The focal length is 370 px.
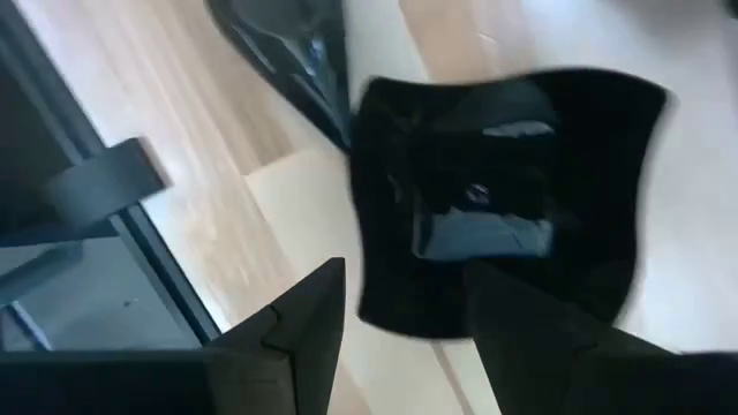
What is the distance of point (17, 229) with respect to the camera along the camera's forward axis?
0.191m

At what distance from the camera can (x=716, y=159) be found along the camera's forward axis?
0.129 metres

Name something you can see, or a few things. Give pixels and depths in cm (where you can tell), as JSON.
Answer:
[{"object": "wavy square plate", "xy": [600, 173]}, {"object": "teardrop plate", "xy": [290, 52], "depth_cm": 12.6}]

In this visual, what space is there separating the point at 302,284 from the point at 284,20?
9.2cm

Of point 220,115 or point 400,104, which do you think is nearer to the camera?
point 400,104

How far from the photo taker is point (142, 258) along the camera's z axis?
0.182 meters

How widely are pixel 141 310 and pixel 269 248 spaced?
87mm

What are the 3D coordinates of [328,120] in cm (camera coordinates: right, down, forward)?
(-1.4, -3.1, 13.1)

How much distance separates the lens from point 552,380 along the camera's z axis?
0.210 ft

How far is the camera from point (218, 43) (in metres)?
0.145

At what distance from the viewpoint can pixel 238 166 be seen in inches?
6.30

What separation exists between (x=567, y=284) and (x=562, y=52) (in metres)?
0.077

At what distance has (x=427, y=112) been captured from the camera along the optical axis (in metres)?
0.115

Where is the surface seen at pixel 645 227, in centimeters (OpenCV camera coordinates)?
(10.3, 0.7, 14.0)

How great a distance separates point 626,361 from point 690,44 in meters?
0.124

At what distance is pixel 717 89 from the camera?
12.3 centimetres

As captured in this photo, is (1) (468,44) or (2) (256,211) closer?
(1) (468,44)

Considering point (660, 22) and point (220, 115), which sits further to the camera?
point (220, 115)
